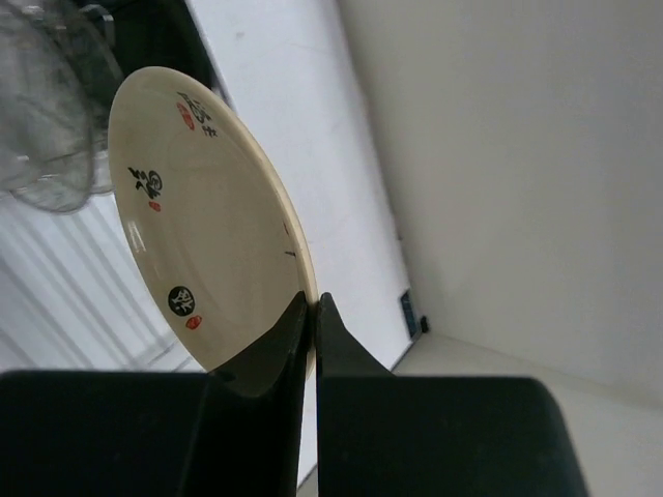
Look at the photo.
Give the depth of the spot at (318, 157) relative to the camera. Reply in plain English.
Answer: Close to 553 millimetres.
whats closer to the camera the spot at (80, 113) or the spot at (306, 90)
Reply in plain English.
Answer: the spot at (80, 113)
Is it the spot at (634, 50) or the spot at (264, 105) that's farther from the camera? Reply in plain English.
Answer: The farther one is the spot at (264, 105).
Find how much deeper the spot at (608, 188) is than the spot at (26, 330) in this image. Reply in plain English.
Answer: by 116 millimetres
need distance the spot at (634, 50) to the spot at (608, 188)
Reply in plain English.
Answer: Looks like 146 millimetres.
